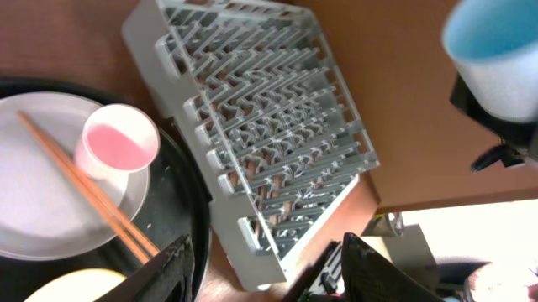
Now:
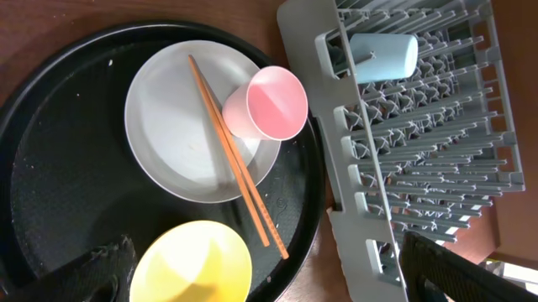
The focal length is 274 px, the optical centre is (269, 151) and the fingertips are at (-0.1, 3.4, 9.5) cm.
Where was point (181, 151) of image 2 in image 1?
[34, 212]
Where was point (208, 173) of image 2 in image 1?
[73, 224]
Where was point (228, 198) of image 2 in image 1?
[103, 241]
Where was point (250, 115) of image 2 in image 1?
[93, 156]
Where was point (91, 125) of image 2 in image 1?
out of view
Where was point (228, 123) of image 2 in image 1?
[85, 169]
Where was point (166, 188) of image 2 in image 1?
[23, 255]
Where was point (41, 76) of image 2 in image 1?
out of view
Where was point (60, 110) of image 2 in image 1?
out of view
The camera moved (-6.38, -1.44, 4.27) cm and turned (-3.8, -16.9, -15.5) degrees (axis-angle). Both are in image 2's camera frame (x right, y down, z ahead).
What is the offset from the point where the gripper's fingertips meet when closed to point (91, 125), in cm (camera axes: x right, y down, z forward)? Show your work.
Same point in image 1: out of view, so can't triangulate
Estimated depth ≈ 26.8 cm
Right of the camera ≈ -17.7 cm
Down from the camera ≈ -2.6 cm
Offset = (right, down, depth) − fingertips = (-17.7, -2.6, 26.8) − (-0.1, 3.4, 9.5) = (-17.6, -6.0, 17.3) cm
Between the fingers? no
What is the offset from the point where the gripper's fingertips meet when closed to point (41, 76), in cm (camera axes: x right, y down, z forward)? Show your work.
Same point in image 1: out of view, so can't triangulate
Estimated depth ≈ 23.8 cm
Right of the camera ≈ -20.1 cm
Down from the camera ≈ -6.6 cm
Offset = (right, down, depth) − fingertips = (-20.1, -6.6, 23.8) − (-0.1, 3.4, 9.5) = (-20.0, -10.0, 14.3) cm
Between the fingers? no
